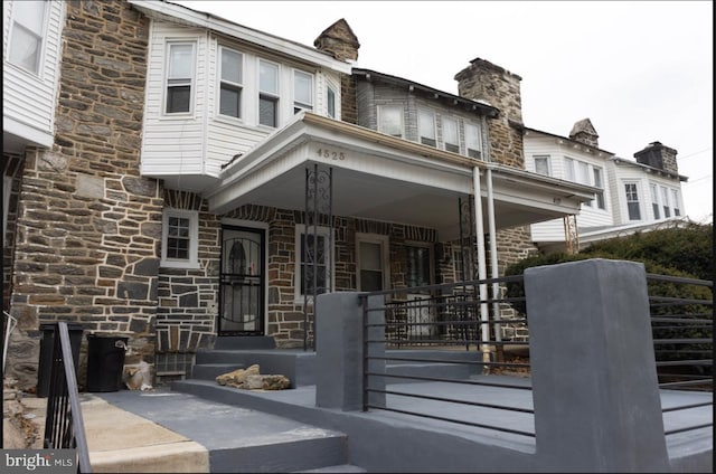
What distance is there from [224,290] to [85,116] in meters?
3.54

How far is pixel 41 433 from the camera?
463 centimetres

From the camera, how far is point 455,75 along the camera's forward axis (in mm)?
14273

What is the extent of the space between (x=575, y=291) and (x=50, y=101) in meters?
7.94

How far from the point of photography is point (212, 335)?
8.45 m

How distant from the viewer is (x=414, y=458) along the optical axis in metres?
3.23

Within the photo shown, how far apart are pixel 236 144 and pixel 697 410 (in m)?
7.42

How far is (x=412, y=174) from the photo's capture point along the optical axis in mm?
7688

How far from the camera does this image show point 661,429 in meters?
2.54

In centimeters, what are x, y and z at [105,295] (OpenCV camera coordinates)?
(-376, 88, 759)

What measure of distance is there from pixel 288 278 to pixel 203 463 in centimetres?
629

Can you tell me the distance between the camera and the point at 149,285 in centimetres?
796

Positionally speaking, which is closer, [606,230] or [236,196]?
[236,196]

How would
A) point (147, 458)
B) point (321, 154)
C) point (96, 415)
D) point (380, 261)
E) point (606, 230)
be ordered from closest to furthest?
point (147, 458) → point (96, 415) → point (321, 154) → point (380, 261) → point (606, 230)

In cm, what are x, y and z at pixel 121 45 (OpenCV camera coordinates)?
(-396, -321, 851)

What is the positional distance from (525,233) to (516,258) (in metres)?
0.96

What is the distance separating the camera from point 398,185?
7914 millimetres

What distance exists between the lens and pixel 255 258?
9.39 meters

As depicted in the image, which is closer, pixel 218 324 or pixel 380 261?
pixel 218 324

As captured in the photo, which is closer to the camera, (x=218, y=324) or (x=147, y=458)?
(x=147, y=458)

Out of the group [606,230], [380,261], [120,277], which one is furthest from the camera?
[606,230]

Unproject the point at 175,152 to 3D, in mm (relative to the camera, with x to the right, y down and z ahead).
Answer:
(-3002, -1386, 8352)

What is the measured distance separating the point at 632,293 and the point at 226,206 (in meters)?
6.95
